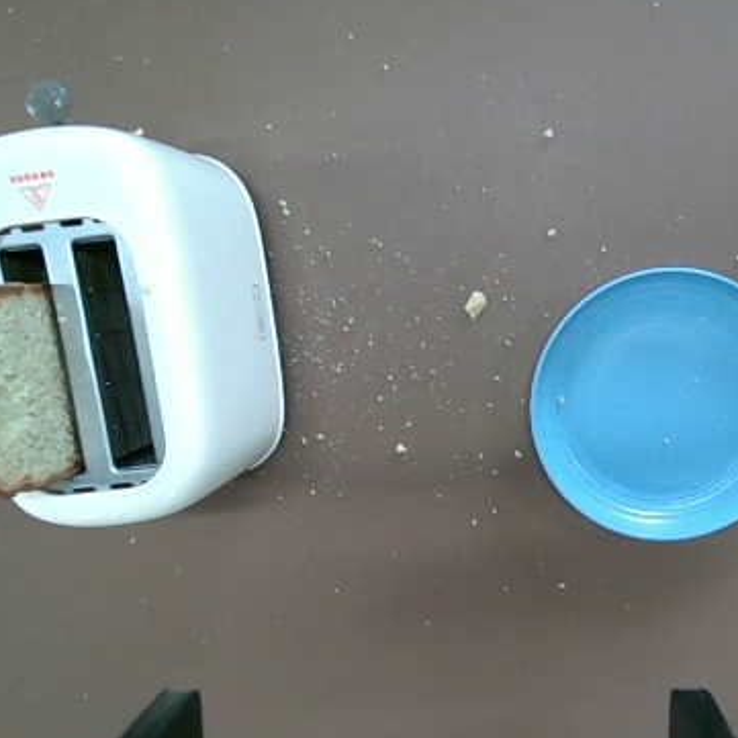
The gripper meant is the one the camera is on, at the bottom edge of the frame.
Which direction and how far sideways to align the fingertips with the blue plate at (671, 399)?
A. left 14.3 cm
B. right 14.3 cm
B. right 14.3 cm
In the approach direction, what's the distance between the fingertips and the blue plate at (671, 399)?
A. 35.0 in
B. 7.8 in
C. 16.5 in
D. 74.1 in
C. 16.5 in
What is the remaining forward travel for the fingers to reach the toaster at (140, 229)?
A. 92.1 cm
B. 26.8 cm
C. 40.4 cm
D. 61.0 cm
B. 26.8 cm
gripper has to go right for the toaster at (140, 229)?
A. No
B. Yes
A. No
